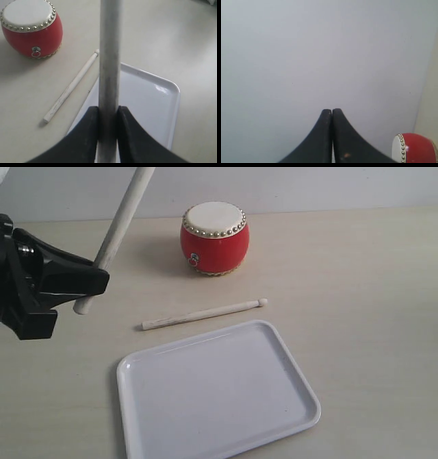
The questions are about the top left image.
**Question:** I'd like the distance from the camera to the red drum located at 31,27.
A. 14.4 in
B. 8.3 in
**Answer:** A

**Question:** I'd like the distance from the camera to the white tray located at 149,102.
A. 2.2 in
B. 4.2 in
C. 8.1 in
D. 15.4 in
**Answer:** D

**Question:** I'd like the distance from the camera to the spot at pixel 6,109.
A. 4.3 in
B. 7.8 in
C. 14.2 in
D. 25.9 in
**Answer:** C

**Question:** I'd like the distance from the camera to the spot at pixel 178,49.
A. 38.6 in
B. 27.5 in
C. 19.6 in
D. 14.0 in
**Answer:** C

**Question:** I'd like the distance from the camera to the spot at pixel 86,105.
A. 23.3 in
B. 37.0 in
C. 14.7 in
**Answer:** C

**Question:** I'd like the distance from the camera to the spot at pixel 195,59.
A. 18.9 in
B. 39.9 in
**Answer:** A

